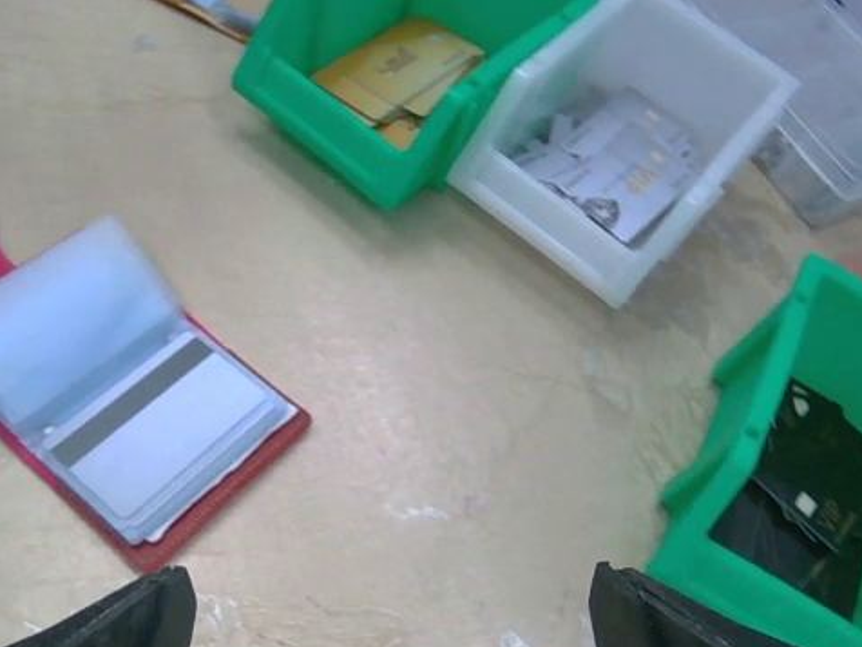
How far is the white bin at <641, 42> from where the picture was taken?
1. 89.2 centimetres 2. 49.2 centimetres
2
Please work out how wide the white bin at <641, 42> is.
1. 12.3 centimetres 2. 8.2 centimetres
1
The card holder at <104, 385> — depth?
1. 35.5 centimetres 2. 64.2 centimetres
1
